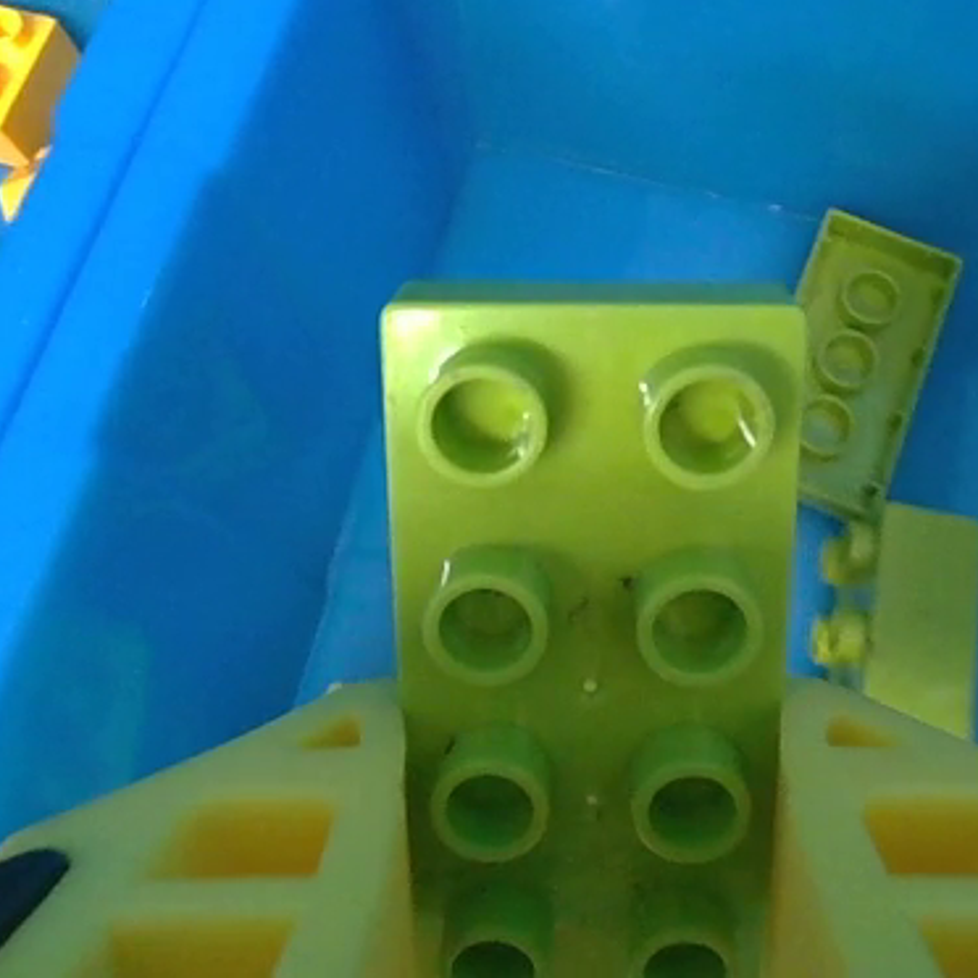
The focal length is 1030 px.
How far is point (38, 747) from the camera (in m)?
0.114
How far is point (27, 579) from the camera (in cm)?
10.9
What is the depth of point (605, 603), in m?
0.081
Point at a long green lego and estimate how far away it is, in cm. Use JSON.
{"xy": [590, 440], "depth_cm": 7.8}
